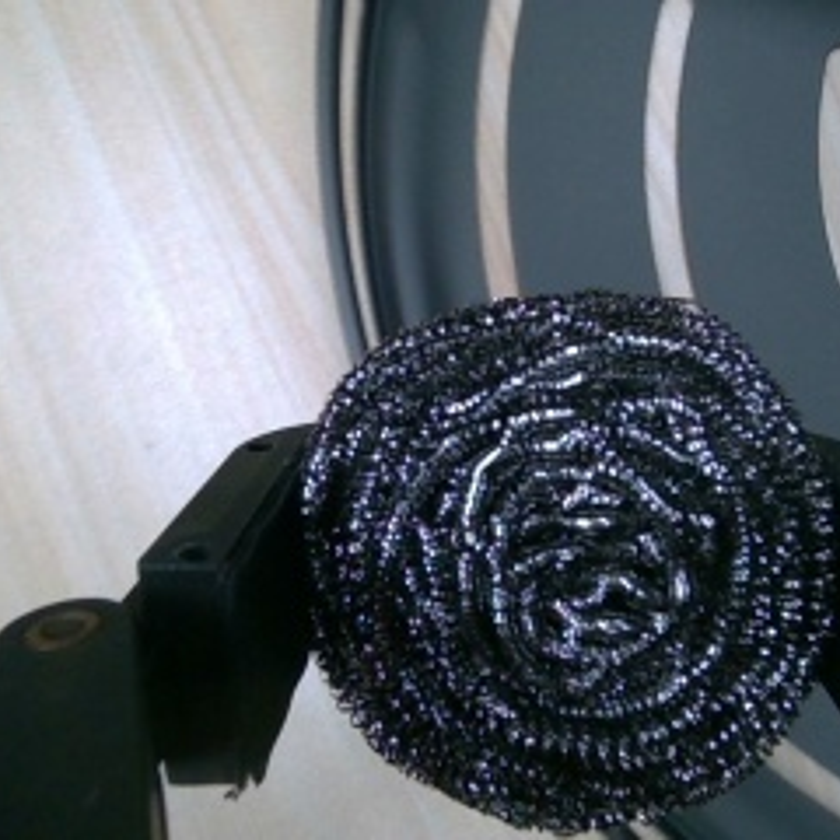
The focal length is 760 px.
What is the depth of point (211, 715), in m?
0.065
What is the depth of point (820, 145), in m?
0.176
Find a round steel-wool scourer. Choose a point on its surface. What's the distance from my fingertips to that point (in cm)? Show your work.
Where the fingertips would meet: pixel (531, 463), depth ~ 11.2 cm
Round steel-wool scourer: pixel (568, 502), depth ~ 6.3 cm
Forward = object depth - fingertip depth = 6.3 - 11.2 = -4.9 cm
Right of the fingertips ~ -0.1 cm
Down from the fingertips ~ 0.0 cm
Straight-line distance = sqrt(forward**2 + right**2 + down**2) = sqrt((-4.9)**2 + (-0.1)**2 + 0.0**2) = 4.9 cm
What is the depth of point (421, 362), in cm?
7.0
